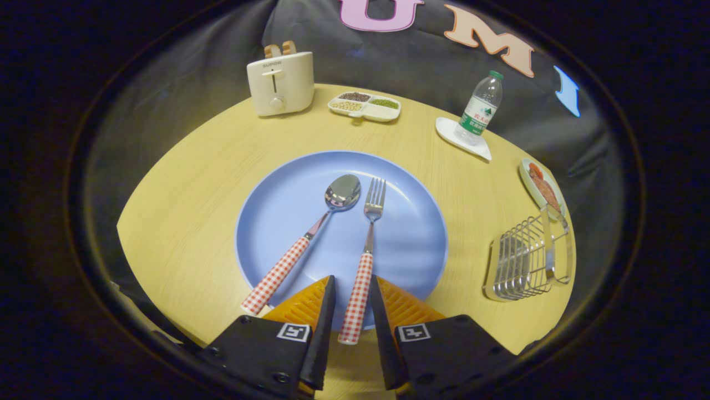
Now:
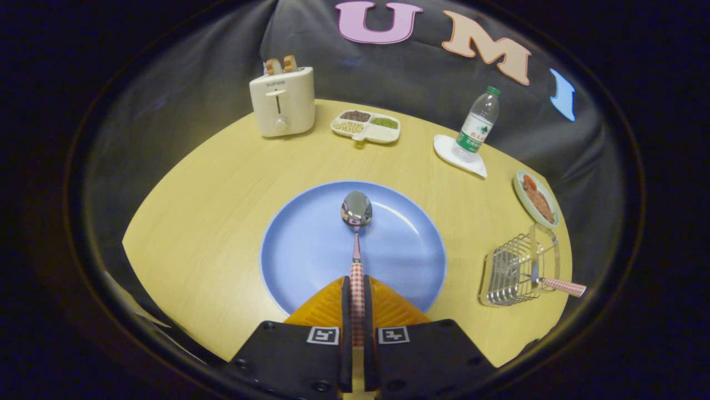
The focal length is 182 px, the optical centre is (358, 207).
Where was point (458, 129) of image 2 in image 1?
[461, 112]
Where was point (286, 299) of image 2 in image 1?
[257, 277]
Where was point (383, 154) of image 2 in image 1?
[381, 131]
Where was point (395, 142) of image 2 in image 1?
[395, 121]
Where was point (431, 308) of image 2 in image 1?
[429, 299]
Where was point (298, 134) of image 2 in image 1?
[294, 113]
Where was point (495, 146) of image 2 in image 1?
[499, 134]
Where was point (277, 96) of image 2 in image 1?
[273, 76]
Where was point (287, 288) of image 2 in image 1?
[262, 266]
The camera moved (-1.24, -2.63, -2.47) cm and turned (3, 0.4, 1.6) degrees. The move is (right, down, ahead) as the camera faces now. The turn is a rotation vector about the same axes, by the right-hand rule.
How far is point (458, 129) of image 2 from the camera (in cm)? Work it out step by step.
In image 1: (461, 112)
Lens distortion: too large to triangulate
Depth ~ 51.7 cm
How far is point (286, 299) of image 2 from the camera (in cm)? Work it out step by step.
In image 1: (257, 277)
Lens distortion: too large to triangulate
Depth ~ 15.2 cm
